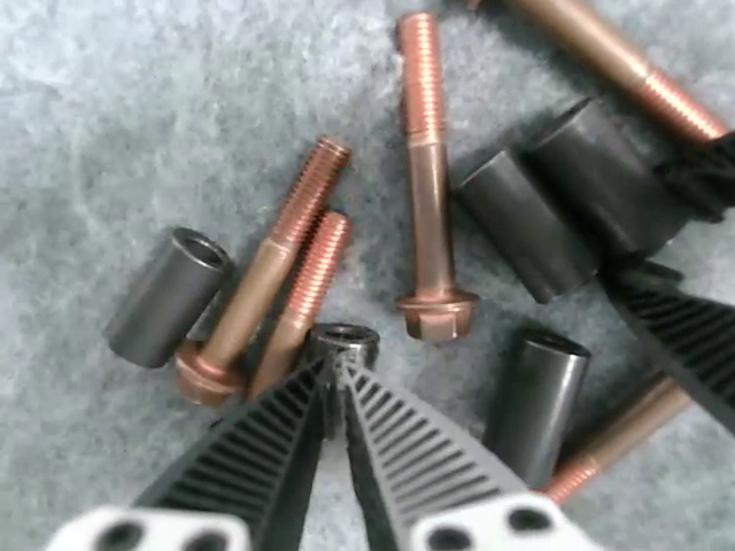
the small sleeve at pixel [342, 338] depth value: 133 mm
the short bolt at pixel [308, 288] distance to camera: 132 mm
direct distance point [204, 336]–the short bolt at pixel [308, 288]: 37 mm
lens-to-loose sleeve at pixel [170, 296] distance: 125 mm
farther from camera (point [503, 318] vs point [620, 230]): point [503, 318]
